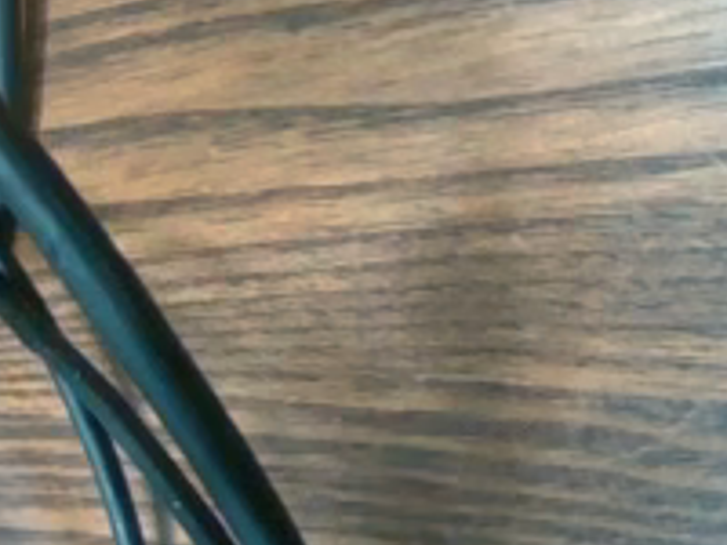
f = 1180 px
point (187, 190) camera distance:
5.3 inches
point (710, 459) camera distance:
4.2 inches
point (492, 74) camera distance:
4.3 inches
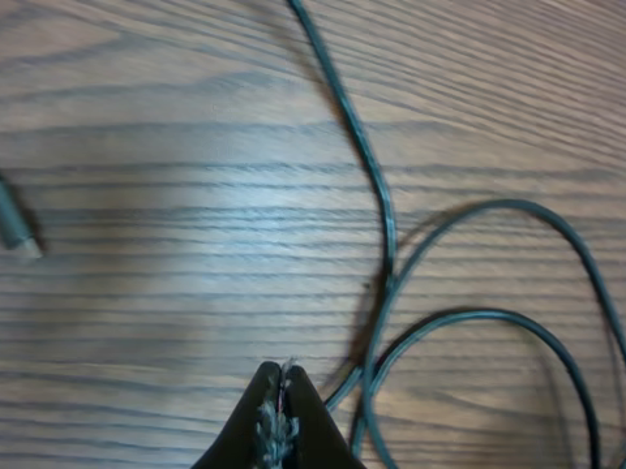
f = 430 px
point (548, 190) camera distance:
8.5 inches
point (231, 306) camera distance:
6.4 inches
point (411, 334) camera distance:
7.4 inches
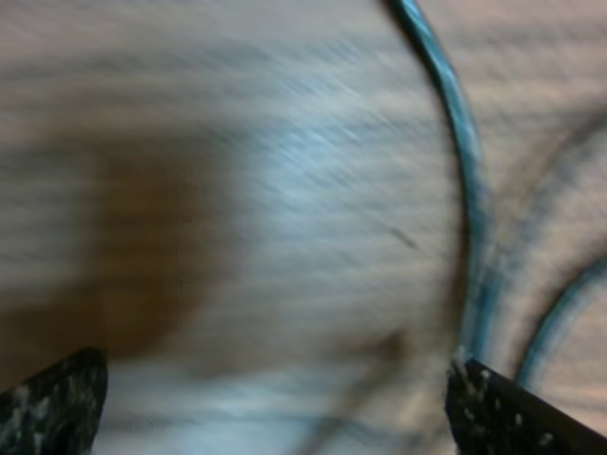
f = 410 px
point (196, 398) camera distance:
4.0 inches
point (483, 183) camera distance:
4.5 inches
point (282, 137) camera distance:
3.9 inches
